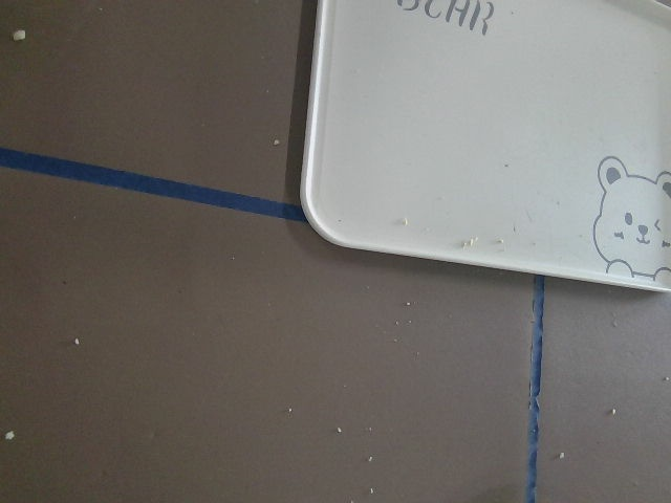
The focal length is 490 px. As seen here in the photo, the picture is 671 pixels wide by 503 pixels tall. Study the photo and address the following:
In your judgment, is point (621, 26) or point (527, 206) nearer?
point (527, 206)

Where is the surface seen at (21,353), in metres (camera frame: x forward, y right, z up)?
(0.245, -0.159, -0.050)

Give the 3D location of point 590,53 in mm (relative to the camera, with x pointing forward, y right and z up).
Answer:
(415, 218, 171)

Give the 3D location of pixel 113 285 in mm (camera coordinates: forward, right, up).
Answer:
(264, -120, -17)

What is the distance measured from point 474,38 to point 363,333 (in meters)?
0.240

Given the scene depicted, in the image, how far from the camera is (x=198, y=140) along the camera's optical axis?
288 millimetres

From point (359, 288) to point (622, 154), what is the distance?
0.274 m

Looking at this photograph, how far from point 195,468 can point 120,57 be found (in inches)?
9.29

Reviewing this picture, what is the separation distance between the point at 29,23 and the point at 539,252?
1.185 feet

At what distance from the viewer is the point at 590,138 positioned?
40.5 centimetres

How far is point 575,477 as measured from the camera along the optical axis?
36.4cm

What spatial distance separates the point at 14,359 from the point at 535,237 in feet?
1.132

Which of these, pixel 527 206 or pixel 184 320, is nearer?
pixel 184 320

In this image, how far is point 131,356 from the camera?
0.263 metres

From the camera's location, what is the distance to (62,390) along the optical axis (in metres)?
0.250

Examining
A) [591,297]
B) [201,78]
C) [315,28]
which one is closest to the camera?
[201,78]

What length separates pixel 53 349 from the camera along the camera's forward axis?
0.822 ft

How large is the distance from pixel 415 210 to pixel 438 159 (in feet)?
0.139

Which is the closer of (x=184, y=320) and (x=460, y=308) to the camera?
(x=184, y=320)

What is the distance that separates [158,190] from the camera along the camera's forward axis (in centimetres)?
27.7

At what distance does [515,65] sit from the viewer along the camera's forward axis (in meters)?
0.383

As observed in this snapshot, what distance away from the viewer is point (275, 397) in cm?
28.9

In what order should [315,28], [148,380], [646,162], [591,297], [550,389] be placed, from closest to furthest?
[148,380] → [315,28] → [550,389] → [591,297] → [646,162]
